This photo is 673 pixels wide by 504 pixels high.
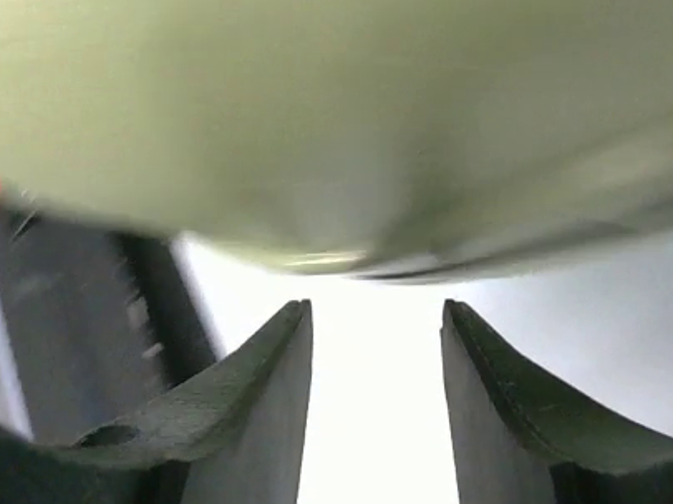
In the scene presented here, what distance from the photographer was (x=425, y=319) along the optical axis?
25.5 cm

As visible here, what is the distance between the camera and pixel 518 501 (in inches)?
2.74

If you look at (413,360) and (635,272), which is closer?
(635,272)

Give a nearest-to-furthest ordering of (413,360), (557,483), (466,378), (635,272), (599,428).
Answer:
(557,483) < (599,428) < (466,378) < (635,272) < (413,360)

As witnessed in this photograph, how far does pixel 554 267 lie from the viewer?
0.22m

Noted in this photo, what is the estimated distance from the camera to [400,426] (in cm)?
25.7

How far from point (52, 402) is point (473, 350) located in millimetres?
356

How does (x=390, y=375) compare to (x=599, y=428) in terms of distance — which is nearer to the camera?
(x=599, y=428)

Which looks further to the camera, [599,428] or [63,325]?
[63,325]

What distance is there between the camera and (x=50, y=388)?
1.327 feet

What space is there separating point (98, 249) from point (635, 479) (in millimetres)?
382

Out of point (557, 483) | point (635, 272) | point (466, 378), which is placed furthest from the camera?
point (635, 272)

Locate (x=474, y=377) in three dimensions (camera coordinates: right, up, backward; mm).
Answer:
(21, -19, -100)

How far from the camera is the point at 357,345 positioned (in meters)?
0.27

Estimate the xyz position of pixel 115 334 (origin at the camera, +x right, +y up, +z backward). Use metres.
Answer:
(-0.122, -0.045, -0.372)

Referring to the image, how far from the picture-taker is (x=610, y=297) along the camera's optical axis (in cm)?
21.1

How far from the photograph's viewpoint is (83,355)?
38.7 centimetres

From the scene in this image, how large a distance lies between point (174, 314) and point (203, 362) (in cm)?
3.4

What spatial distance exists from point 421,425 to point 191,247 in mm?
162

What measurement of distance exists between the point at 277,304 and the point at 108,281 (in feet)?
0.42

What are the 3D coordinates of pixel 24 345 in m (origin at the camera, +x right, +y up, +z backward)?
(-0.198, -0.059, -0.429)

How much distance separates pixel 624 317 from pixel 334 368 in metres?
0.12

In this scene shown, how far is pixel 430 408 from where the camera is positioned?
249mm
